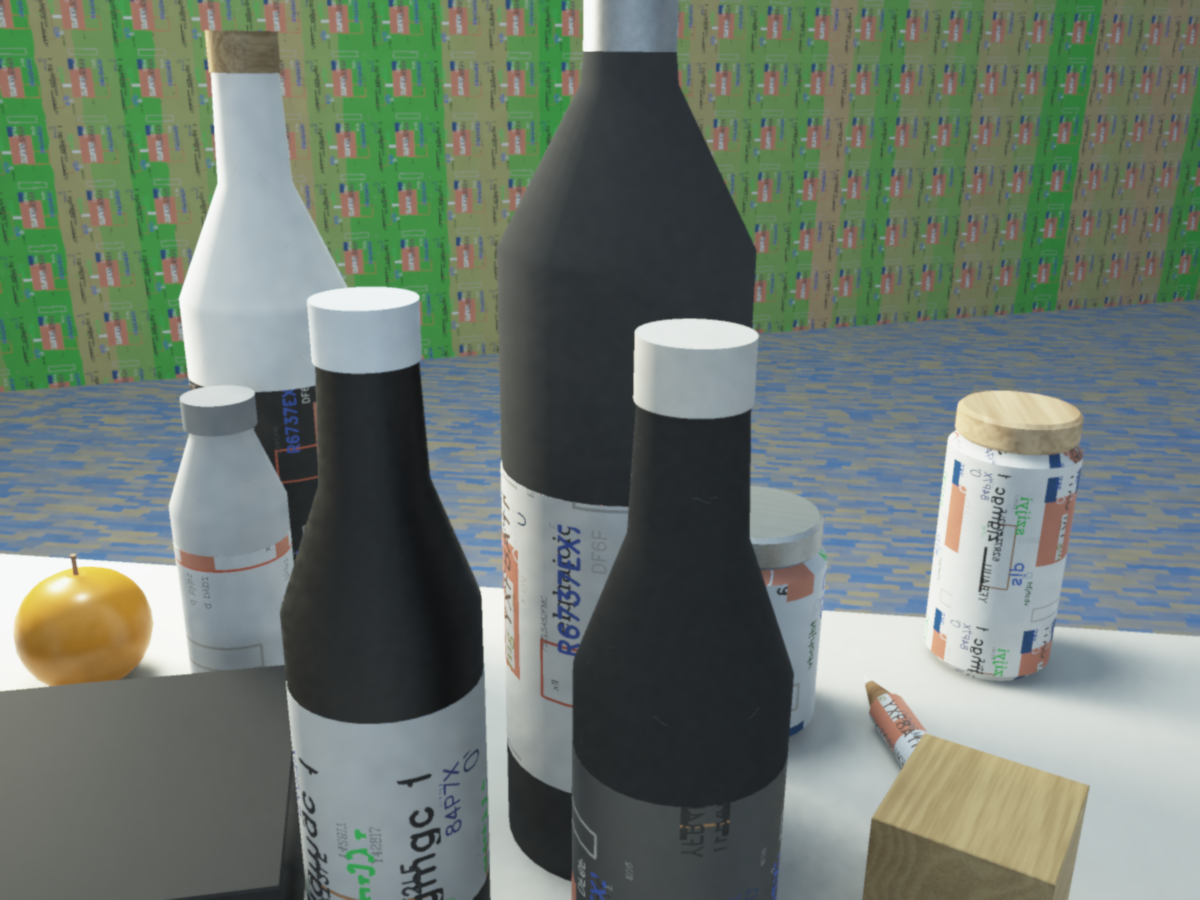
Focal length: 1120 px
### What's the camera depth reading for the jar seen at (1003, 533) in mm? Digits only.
527

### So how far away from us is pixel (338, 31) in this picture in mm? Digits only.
3142

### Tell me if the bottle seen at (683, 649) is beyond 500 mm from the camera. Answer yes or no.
No

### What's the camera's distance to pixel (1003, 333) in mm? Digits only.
3940

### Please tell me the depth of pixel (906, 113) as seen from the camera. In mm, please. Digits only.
3810

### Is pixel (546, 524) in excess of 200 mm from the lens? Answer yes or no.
Yes

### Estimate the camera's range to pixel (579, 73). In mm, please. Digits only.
3401

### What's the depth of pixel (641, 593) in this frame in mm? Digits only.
280

